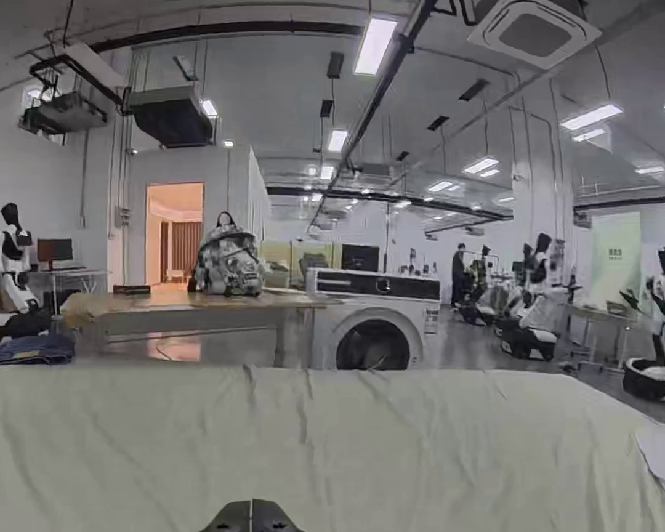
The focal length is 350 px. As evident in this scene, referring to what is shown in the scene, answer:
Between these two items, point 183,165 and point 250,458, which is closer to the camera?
point 250,458

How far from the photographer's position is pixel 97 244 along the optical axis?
16.948 ft

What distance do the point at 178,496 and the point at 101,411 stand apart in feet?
1.000

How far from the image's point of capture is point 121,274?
5676 millimetres

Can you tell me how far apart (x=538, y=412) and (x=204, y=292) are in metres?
1.203

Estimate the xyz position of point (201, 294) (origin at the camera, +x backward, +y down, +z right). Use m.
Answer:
(-1.318, 0.101, -0.514)

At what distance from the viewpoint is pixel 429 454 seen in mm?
531

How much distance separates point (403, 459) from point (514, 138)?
7769 millimetres

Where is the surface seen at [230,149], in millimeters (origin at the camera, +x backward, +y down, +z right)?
(-6311, -2258, -1794)

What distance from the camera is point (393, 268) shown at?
8187mm

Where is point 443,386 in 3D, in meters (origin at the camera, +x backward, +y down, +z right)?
(-0.893, 0.306, 0.310)

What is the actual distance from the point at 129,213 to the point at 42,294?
2.413 m

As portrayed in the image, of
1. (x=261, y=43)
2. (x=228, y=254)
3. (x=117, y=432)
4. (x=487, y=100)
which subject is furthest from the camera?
(x=487, y=100)

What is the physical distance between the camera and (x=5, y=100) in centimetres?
362.6

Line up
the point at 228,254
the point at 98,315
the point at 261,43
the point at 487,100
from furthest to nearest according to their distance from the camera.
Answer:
1. the point at 487,100
2. the point at 261,43
3. the point at 228,254
4. the point at 98,315

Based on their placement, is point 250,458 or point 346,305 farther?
point 346,305

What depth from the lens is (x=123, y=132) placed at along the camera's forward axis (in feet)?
18.393

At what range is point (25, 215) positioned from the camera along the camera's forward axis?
389.9 centimetres

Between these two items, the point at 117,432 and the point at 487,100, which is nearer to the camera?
the point at 117,432

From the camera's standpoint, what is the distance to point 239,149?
6.354 m

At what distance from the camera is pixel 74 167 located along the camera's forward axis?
508.5cm

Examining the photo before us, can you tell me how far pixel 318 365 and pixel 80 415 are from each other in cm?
114.7

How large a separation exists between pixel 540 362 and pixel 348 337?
3.575 metres
